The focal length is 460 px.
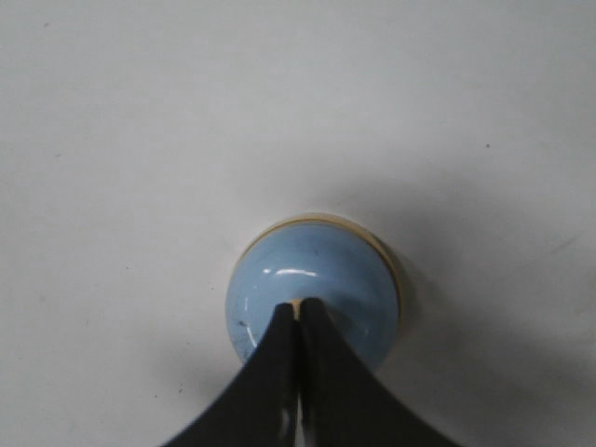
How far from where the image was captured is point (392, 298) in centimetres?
15.5

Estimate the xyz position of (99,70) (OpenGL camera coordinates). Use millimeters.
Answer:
(-78, 57, -184)

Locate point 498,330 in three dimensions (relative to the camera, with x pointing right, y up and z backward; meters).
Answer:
(0.077, -0.044, -0.174)

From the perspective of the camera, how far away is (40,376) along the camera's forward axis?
0.191m

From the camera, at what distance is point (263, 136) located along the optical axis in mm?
180

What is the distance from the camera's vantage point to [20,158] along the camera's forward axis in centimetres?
18.8

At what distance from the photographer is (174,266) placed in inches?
7.26

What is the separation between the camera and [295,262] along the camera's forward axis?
0.143 metres

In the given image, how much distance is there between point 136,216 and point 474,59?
5.65 inches

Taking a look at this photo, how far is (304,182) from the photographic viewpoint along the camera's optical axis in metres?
0.179

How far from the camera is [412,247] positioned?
0.176 meters

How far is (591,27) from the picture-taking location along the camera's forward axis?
0.167 m

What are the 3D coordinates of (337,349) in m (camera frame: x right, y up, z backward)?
(0.008, -0.026, -0.088)

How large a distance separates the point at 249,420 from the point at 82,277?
0.476ft

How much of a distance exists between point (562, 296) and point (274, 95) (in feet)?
0.434

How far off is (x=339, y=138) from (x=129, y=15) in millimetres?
96

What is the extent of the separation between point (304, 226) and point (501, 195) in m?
0.078

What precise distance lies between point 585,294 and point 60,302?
0.204 metres
